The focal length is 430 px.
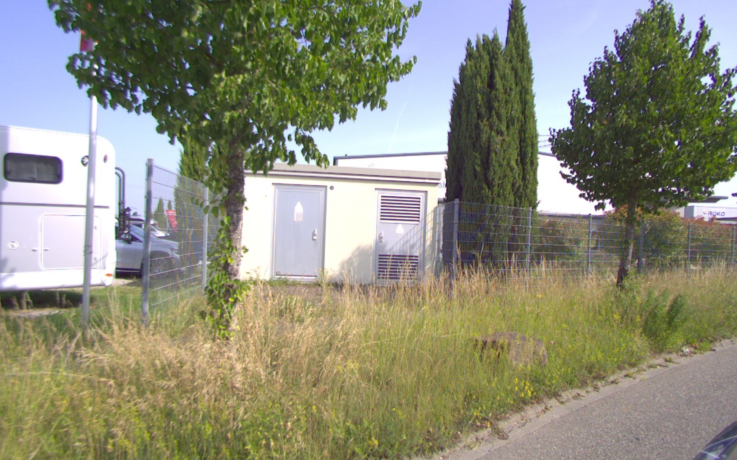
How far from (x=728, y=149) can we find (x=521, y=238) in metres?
5.13

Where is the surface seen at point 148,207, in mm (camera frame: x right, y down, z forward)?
(-2765, -271, 5434)

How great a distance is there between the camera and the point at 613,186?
8.19 metres

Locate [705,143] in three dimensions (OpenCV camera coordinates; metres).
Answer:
(5.24, -1.29, 6.77)

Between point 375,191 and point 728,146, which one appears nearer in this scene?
point 728,146

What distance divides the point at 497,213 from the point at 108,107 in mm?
8494

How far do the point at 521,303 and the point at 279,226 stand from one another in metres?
6.05

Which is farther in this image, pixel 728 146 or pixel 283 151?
pixel 728 146

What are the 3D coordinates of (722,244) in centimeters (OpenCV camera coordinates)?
(1227, 48, 1503)

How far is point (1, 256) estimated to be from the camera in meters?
6.45

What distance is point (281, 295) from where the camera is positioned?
8572 mm

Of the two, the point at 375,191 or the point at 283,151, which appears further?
the point at 375,191

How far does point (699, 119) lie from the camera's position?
6.50 m

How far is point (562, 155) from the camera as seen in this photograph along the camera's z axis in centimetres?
854

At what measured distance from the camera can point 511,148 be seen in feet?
35.2

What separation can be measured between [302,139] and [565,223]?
21.8 meters

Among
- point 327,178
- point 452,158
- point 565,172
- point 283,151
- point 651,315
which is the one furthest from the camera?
point 452,158

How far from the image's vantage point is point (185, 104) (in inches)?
111

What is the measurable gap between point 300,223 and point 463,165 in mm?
4679

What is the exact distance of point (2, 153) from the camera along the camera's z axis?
21.2 feet

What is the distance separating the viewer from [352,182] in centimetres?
1031

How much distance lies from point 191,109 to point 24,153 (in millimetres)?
5728

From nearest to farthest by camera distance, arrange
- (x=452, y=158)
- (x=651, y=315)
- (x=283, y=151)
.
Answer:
(x=283, y=151)
(x=651, y=315)
(x=452, y=158)
